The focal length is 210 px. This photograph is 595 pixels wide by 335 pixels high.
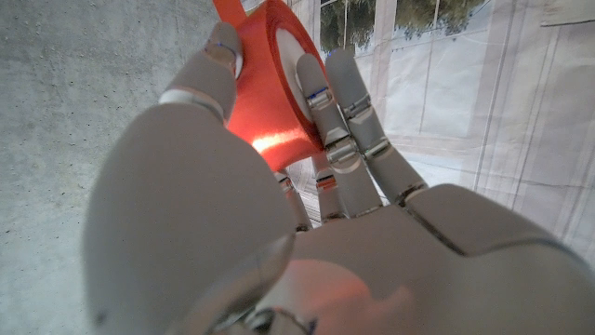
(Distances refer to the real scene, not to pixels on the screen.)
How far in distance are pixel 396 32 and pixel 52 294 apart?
1.173 meters

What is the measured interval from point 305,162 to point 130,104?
624 millimetres

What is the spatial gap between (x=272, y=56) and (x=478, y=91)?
1.339ft

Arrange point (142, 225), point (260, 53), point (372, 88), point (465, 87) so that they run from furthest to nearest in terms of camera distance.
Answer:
point (372, 88) → point (465, 87) → point (260, 53) → point (142, 225)

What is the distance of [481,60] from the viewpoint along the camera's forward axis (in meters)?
0.339

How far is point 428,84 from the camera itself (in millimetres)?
397

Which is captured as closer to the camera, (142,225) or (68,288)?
(142,225)

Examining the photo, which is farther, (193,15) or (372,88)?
(193,15)

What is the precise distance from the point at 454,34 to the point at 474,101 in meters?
0.113

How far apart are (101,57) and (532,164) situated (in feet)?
3.467

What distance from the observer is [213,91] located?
3.00 inches

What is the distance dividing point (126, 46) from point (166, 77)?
0.430 feet

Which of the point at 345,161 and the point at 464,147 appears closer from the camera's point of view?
the point at 345,161

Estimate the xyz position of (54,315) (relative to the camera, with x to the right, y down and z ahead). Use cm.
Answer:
(-76.7, 42.2, 66.6)

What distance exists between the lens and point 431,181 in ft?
1.385

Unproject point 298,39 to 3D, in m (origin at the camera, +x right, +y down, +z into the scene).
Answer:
(0.004, -0.092, 0.156)

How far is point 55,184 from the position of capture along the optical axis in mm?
618

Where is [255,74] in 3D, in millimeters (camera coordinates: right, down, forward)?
(-20, -47, 107)

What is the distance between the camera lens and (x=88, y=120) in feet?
2.113

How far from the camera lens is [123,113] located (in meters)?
0.699

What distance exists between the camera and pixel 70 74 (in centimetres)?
60.0

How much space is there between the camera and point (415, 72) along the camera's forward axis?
0.409 metres

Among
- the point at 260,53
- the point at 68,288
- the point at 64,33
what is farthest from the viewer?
the point at 68,288
